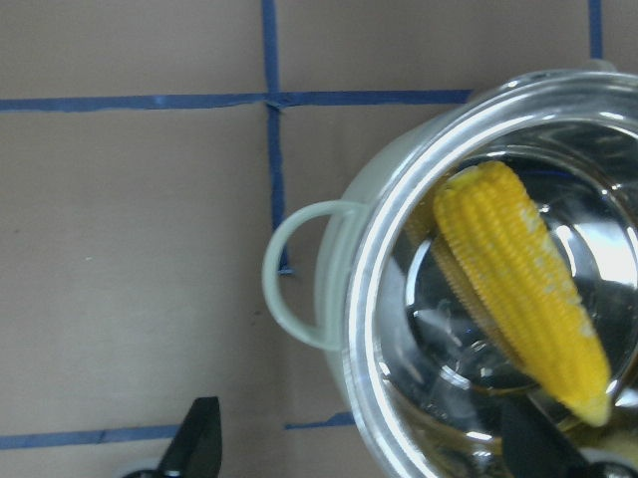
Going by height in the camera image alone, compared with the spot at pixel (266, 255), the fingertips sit lower.
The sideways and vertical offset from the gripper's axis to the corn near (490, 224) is 0.088 m to the right and 0.055 m up.
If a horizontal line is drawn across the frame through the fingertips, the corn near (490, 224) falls above it.
